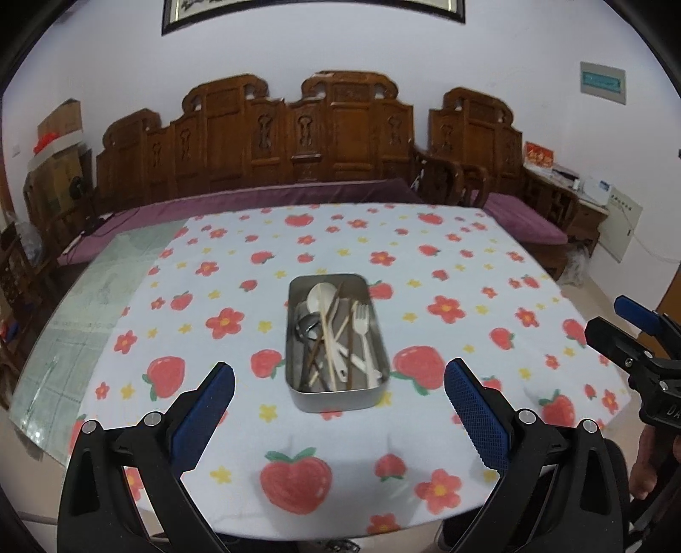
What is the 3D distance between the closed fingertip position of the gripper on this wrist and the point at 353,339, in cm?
25.8

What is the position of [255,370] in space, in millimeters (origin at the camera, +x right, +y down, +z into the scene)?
(-119, 114, 342)

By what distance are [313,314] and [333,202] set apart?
31.51 inches

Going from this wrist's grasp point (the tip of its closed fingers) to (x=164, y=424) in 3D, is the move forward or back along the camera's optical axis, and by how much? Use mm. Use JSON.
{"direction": "back", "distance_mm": 68}

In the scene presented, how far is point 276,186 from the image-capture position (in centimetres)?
126.6

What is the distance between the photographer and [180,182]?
4.070 feet

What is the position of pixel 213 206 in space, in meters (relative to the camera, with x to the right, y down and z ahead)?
(-0.606, -0.397, 1.106)

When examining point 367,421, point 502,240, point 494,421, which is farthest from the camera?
point 502,240

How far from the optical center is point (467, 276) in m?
0.515

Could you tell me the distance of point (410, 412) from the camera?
0.298 meters

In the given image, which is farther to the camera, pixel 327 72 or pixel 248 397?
pixel 327 72

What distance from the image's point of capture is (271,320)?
0.416 metres

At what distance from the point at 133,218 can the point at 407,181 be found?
1.574 m

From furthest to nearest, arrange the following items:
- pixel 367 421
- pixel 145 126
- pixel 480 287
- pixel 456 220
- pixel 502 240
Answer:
pixel 145 126 → pixel 456 220 → pixel 502 240 → pixel 480 287 → pixel 367 421

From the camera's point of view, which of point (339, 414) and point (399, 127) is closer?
point (339, 414)

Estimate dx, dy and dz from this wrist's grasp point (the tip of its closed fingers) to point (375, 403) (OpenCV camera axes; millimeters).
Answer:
(43, 106, 169)

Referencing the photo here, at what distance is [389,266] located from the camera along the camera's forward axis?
21.20 inches

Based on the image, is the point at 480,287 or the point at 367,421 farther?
the point at 480,287

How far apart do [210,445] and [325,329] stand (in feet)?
0.741

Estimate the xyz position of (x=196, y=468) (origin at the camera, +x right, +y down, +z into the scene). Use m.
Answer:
(-0.171, 0.214, 0.222)

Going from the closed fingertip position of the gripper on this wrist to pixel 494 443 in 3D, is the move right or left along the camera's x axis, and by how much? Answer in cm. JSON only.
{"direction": "right", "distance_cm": 5.1}

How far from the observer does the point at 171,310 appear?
42.6 cm

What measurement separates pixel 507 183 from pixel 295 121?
53.40 inches

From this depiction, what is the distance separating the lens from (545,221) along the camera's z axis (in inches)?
41.43

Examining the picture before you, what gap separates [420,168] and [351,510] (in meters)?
1.347

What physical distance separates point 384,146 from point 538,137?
117.8 centimetres

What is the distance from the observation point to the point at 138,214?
1.136 m
